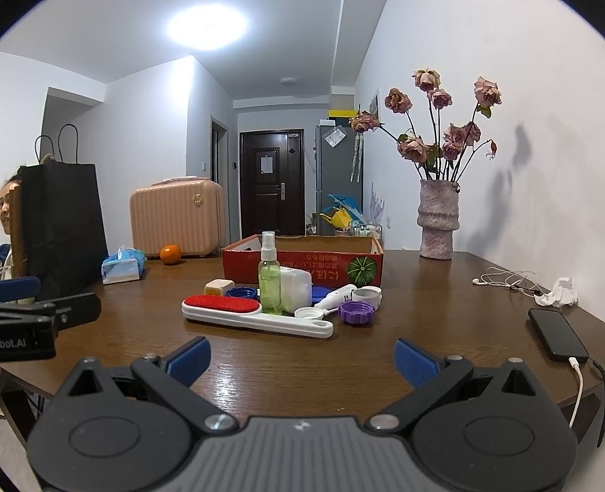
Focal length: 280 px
Question: Find the real distance, not the image one, between the spot at pixel (63, 315) and the box at (303, 261). I need it in centimeters. A rough figure will do. Digits only.
Answer: 46

Question: So how far is the brush at (242, 312) from the caps at (356, 312)? I need it in centimeters. A rough figure will do. Digits only.
Answer: 16

Question: Q: distance between the table at (265, 371) and the spray bottle at (269, 278)? I need it in centimeters. A rough figure will do. Digits only.
Answer: 15

